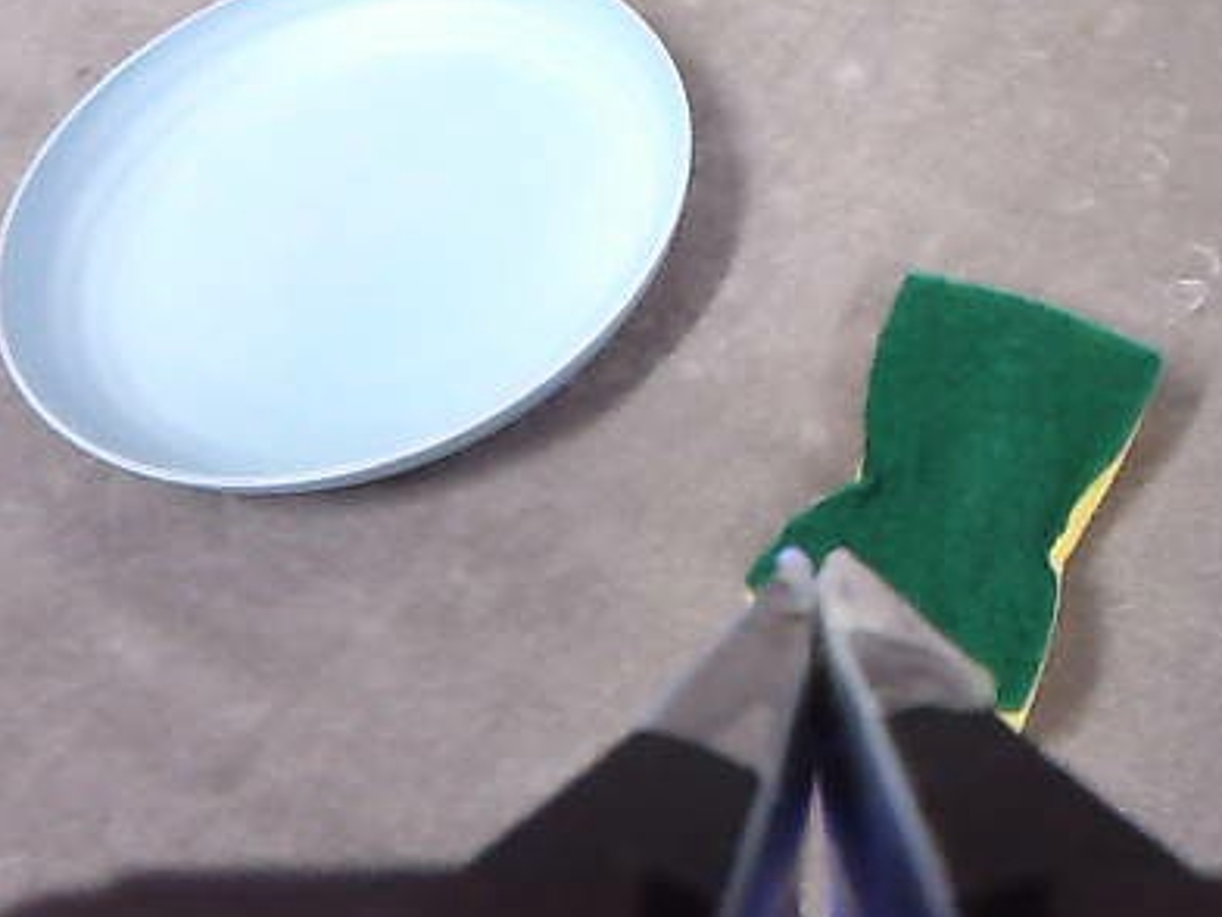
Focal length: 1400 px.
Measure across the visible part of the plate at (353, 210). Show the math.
Physical size ≈ 19.6 cm
Edge pixels: (19, 383), (669, 58)
Apparent size = √((669 − 19)² + (383 − 58)²) = 727 px
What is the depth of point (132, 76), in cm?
43.7
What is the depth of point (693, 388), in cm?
37.9
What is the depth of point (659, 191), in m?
0.398
